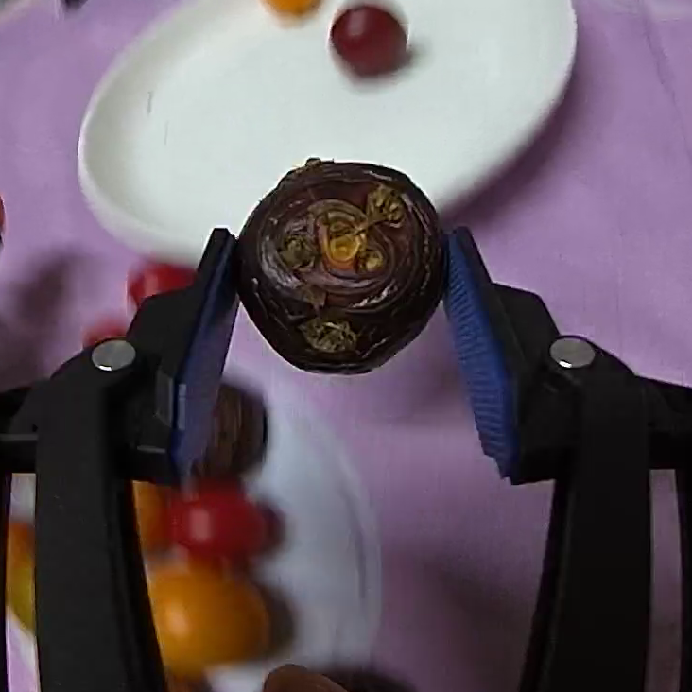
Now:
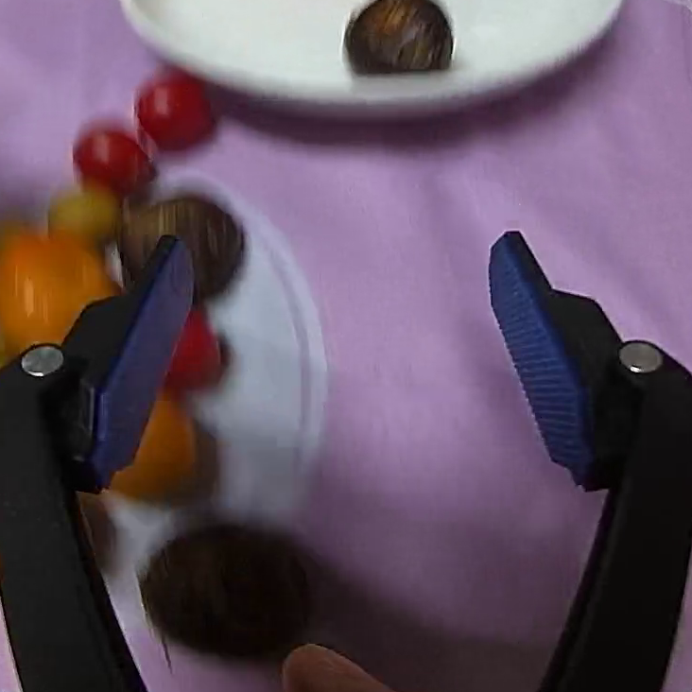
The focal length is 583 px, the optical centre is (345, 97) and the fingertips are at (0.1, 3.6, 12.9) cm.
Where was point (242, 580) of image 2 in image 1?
out of view
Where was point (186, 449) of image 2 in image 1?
[259, 614]
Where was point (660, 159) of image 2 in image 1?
[657, 194]
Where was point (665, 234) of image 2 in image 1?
[680, 274]
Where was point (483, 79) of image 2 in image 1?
[457, 179]
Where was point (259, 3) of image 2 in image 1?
[220, 150]
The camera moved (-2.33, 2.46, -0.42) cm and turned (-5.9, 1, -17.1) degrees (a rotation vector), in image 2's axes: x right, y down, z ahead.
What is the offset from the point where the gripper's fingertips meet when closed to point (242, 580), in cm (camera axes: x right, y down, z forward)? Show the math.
Match in image 1: out of view, so can't triangulate
Depth by eye ≈ 9.6 cm
Right of the camera ≈ -2.3 cm
Down from the camera ≈ 10.9 cm
From the fingertips = (right, down, depth) − fingertips = (-2.3, 10.9, 9.6) − (0.1, 3.6, 12.9) = (-2.4, 7.3, -3.3) cm
Between the fingers? no
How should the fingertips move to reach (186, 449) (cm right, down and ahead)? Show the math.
Match in image 1: (259, 614)
Lens distortion: too large to triangulate
Depth by eye ≈ 12.2 cm
Right of the camera ≈ -4.0 cm
Down from the camera ≈ 8.8 cm
From the fingertips = (right, down, depth) − fingertips = (-4.0, 8.8, 12.2) − (0.1, 3.6, 12.9) = (-4.1, 5.2, -0.7) cm
Between the fingers? no
